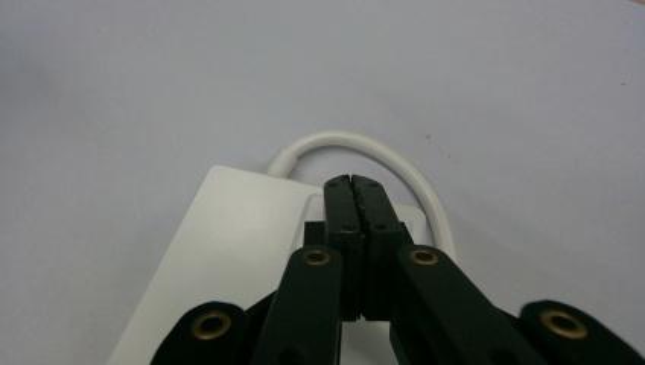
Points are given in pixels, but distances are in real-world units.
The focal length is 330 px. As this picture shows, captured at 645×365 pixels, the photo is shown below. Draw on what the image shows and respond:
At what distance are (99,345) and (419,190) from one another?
0.454ft

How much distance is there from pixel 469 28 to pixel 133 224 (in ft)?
0.718

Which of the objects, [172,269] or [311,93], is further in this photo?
[311,93]

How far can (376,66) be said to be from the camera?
0.628 feet

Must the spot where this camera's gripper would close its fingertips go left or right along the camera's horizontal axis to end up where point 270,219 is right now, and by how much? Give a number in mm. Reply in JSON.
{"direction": "left", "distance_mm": 27}

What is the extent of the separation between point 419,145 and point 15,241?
0.187 metres

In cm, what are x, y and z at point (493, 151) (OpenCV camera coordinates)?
(8.2, -1.5, 15.8)

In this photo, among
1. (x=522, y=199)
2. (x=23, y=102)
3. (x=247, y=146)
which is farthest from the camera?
(x=23, y=102)

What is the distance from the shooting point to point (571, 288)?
12.5cm

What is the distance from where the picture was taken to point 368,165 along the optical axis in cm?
15.6

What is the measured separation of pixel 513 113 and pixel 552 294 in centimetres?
9.1

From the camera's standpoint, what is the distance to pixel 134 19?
0.225m

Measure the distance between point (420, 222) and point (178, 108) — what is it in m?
0.144

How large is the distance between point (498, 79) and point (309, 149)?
0.372ft

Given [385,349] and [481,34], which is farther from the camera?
[481,34]

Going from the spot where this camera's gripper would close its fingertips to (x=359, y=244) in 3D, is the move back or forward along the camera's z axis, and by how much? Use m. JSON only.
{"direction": "back", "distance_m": 0.036}

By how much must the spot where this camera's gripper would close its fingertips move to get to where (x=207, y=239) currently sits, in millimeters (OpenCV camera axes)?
(-49, 13, 3)

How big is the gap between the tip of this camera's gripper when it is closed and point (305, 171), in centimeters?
4.8

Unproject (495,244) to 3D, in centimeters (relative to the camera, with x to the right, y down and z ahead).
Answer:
(7.1, 2.5, 13.5)

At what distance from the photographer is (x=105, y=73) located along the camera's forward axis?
0.648ft

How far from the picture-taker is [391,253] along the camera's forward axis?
0.075m

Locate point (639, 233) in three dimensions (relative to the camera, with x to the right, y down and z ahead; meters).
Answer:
(0.130, 0.021, 0.135)

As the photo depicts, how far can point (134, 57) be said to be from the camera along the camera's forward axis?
20.4cm

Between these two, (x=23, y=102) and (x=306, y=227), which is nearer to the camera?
(x=306, y=227)

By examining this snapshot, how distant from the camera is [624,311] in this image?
0.121m

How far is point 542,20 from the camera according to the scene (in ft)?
0.678

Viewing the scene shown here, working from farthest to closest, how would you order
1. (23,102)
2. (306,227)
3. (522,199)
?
(23,102) → (522,199) → (306,227)
